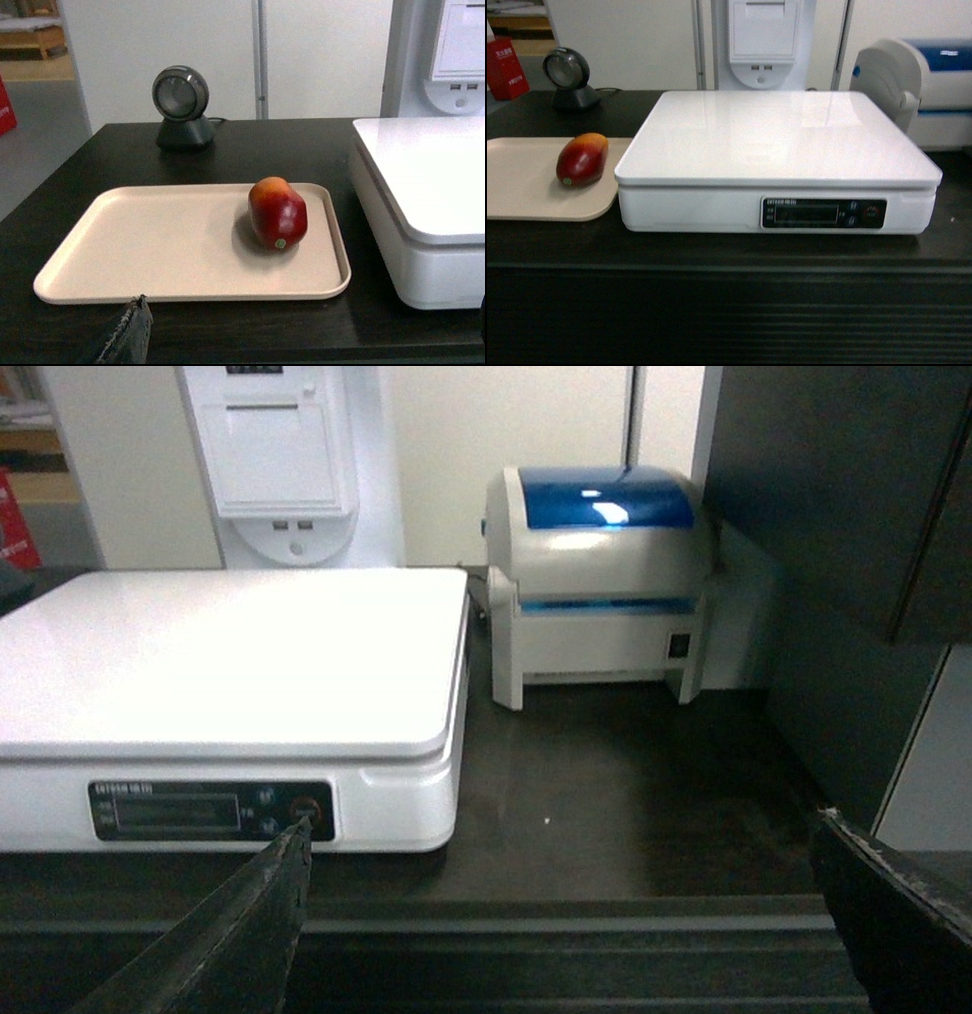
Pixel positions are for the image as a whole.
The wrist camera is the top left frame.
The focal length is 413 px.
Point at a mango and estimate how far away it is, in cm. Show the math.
Pixel: (277, 214)
Endpoints: (251, 218), (307, 208)
Apparent size = √((307 - 251)² + (218 - 208)²) = 57 px
Real size ≈ 5.9 cm
Distance from the camera = focal length × real size / apparent size = 413 × 5.9 / 57 = 42.7 cm
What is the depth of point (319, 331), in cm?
34.9
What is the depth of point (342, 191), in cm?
55.8
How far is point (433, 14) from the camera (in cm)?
53.4
